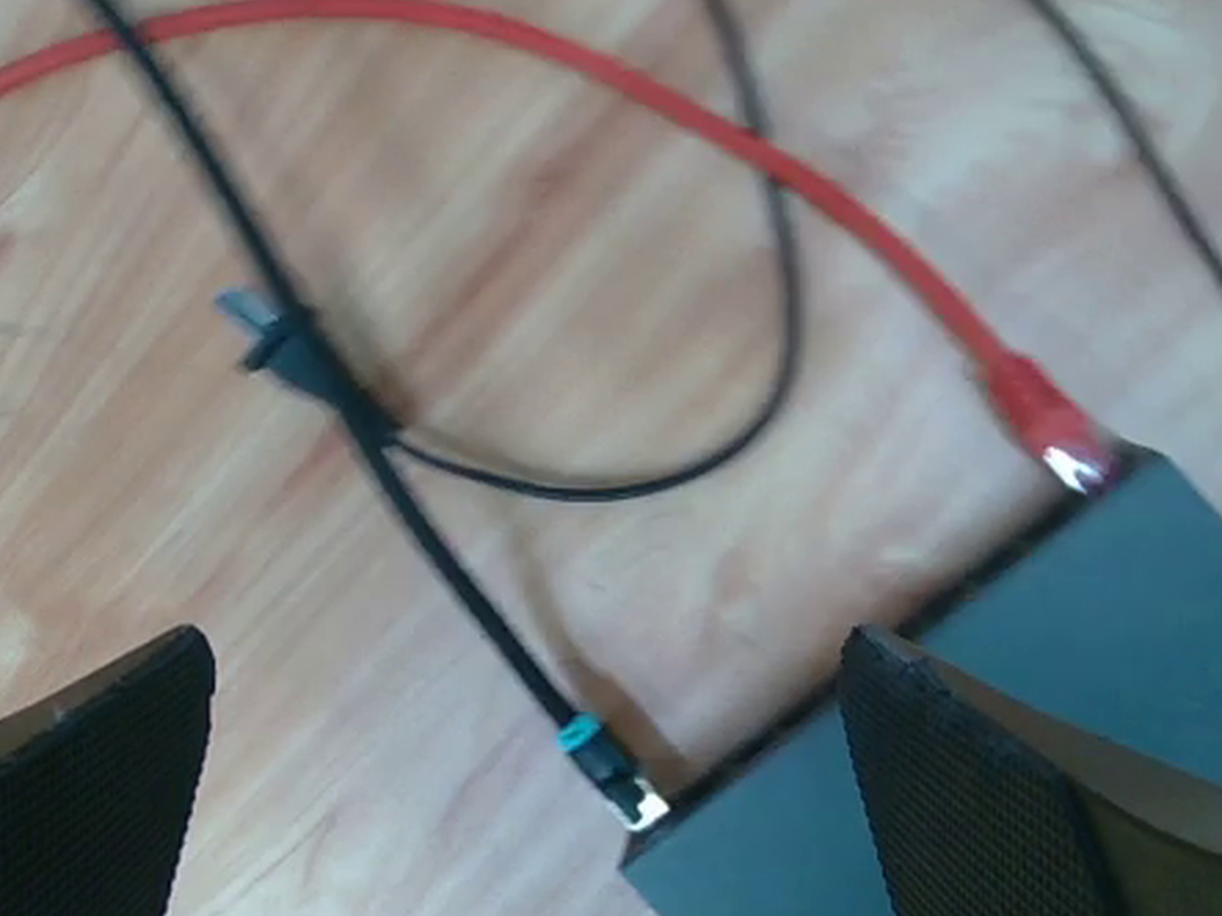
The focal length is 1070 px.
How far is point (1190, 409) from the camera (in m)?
0.243
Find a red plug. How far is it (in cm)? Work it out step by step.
Pixel: (1052, 429)
Endpoints: (991, 366), (1106, 481)
Apparent size = √((1106 − 991)² + (481 − 366)²) = 163 px
Physical size ≈ 3.6 cm
Depth = focal length × physical size ÷ apparent size = 1070 × 3.6 ÷ 163 = 23.6 cm
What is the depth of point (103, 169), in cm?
28.9
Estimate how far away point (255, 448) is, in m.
0.293
